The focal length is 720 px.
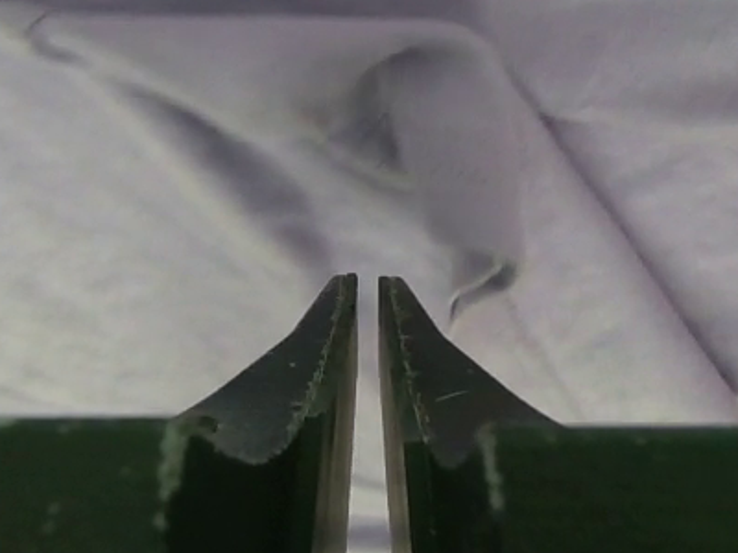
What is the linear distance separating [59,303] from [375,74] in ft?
0.382

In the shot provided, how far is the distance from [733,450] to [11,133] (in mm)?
186

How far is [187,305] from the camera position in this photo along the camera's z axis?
0.214 metres

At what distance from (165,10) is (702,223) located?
0.146m

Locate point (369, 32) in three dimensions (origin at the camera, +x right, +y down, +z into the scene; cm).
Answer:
(0.0, -5.9, 17.0)

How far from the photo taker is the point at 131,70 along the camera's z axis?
0.570ft

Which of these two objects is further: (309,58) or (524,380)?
(524,380)

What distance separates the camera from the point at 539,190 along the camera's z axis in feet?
0.664

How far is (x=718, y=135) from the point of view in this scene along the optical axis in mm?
173

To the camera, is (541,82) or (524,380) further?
(524,380)

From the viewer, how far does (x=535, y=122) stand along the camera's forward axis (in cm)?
19.1

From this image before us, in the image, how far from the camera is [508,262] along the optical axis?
21.2 centimetres

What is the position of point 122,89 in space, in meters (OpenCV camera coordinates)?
(-0.062, -0.047, 0.177)

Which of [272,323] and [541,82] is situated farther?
[272,323]

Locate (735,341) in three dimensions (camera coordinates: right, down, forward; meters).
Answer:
(0.108, 0.019, 0.213)

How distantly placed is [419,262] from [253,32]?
85 millimetres

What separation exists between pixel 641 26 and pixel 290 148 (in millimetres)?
94

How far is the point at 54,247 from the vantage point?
0.668ft

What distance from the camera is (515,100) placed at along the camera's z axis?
18.8 centimetres

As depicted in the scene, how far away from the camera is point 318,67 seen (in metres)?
0.179

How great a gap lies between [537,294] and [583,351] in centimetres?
2.5
